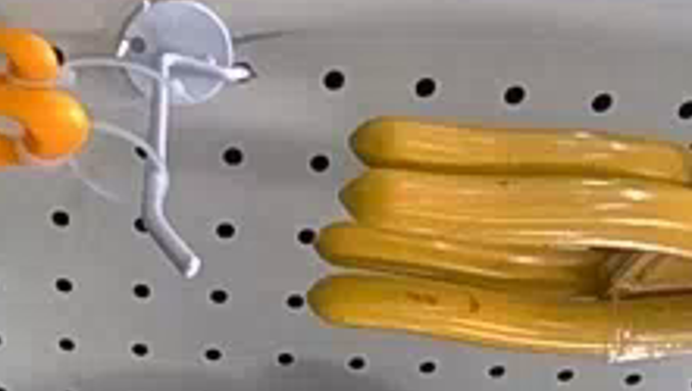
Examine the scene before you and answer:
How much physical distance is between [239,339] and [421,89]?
117 millimetres

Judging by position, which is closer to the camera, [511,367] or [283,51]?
[283,51]

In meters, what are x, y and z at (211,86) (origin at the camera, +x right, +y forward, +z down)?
(-0.042, 0.209, -0.034)

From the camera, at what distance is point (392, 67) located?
220mm

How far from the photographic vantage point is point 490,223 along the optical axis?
0.426 ft

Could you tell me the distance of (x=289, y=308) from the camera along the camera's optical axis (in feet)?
0.850

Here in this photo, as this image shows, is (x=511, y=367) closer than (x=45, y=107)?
No

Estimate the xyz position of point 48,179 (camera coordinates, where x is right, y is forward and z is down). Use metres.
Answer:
(-0.101, 0.218, -0.006)

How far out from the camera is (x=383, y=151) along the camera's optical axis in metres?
0.133

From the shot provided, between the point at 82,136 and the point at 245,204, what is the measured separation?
11.2 cm

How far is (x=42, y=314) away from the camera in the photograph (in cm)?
24.3

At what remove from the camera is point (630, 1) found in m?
0.224

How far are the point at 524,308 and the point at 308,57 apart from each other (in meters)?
0.101

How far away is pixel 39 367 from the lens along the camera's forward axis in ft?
0.837

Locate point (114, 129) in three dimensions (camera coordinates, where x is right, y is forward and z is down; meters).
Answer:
(-0.071, 0.200, -0.020)

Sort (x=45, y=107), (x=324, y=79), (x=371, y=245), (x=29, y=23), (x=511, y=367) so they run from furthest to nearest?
(x=511, y=367) > (x=324, y=79) > (x=29, y=23) > (x=371, y=245) > (x=45, y=107)

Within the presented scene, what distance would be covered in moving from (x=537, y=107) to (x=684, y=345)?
0.314 feet

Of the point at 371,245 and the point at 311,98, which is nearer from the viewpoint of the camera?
the point at 371,245

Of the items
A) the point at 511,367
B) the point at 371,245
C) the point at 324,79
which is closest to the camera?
the point at 371,245

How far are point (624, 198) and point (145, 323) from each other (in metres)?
0.181

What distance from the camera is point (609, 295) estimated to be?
166 mm

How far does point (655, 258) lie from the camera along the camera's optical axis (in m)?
0.160

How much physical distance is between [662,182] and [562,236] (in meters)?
0.021
